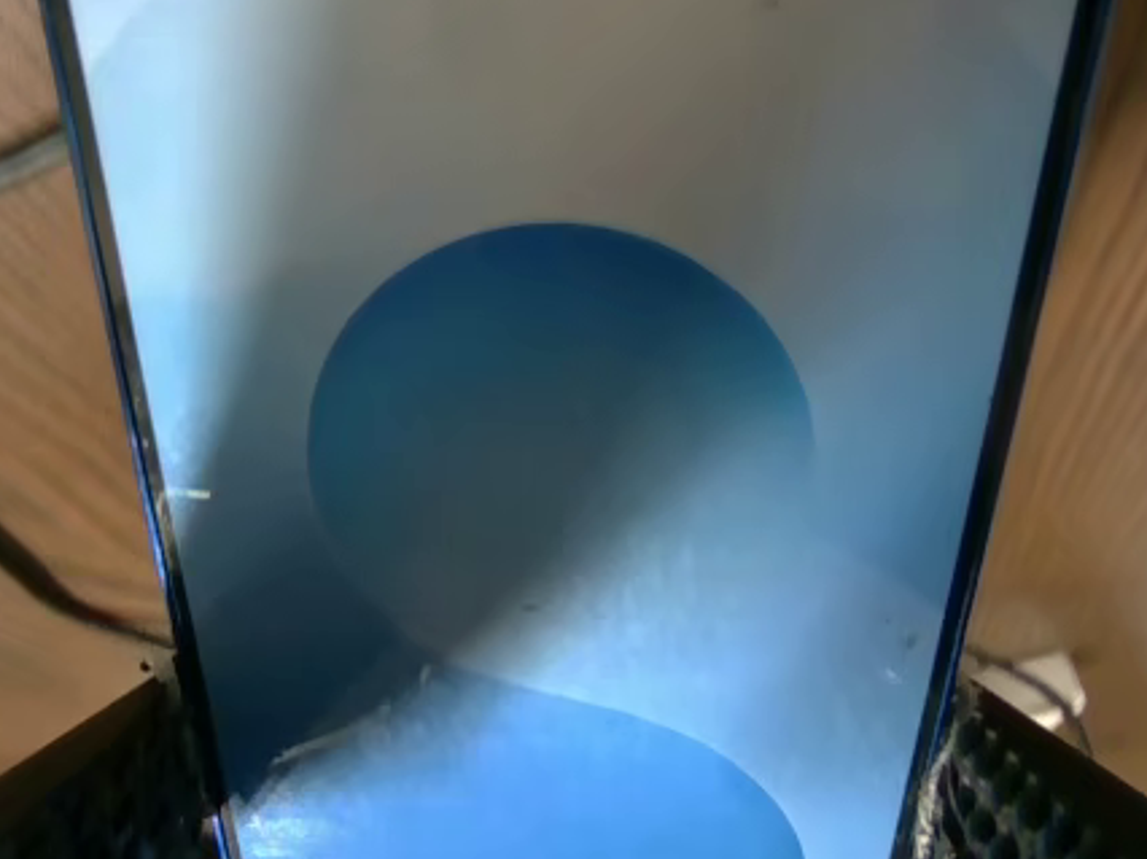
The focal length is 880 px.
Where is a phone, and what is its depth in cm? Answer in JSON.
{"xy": [577, 208], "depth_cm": 6.5}
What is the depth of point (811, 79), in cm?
6.1
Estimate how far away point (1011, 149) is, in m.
0.063
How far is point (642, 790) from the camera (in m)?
0.087
